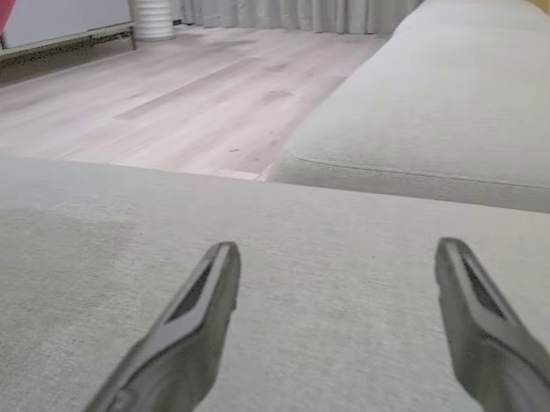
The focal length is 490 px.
| the spot at <486, 142>-to-spot at <421, 97> depth gap (inches) | 5.4 |
| the spot at <397, 270> depth from viewpoint (inches) | 11.3 |
| nearer to lens (the spot at <489, 30> / the spot at <469, 196>) | spot at <469, 196> |
| viewer distance to the spot at <77, 204> (inches) | 15.6 |
| range to the spot at <482, 224> (inches) | 13.7 |
